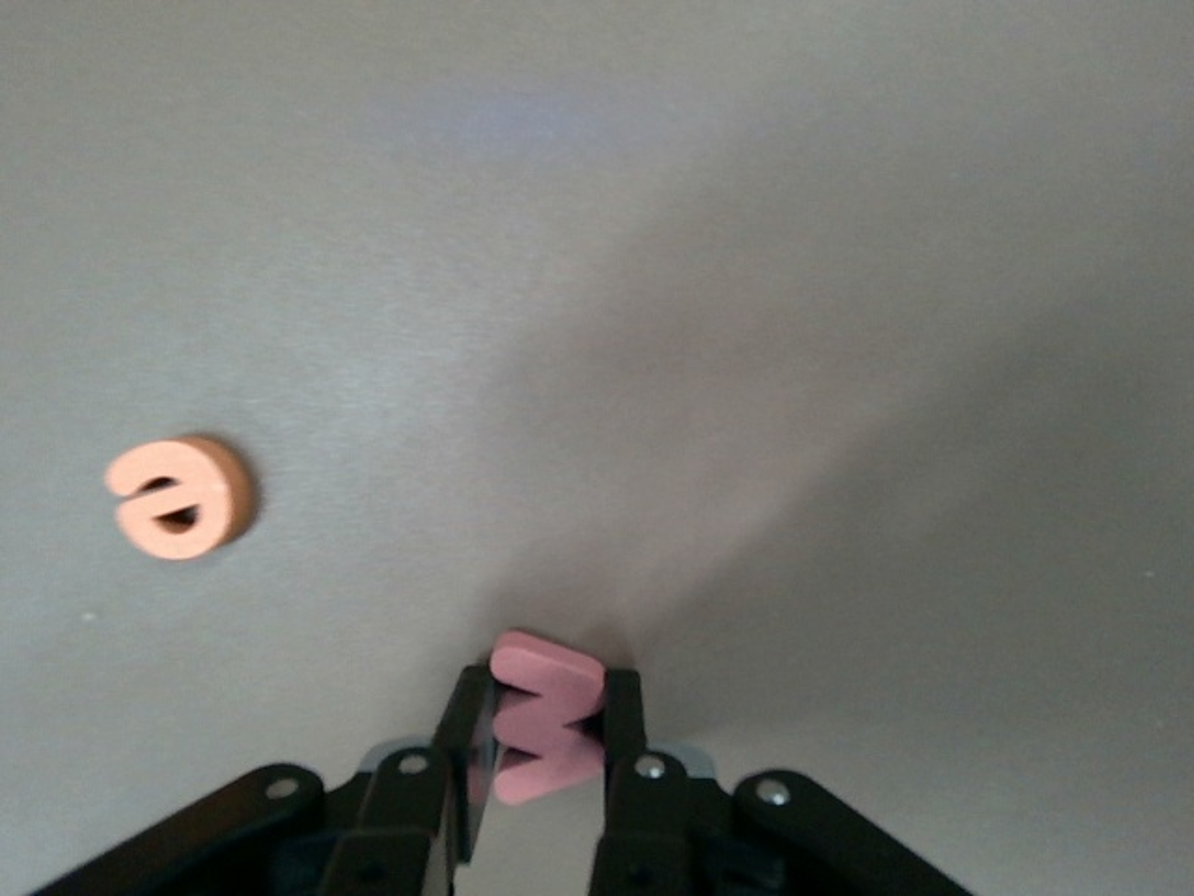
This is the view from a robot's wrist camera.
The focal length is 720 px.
the orange letter seen at (189,490) width (cm): 3
the orange letter seen at (189,490) camera depth (cm): 15
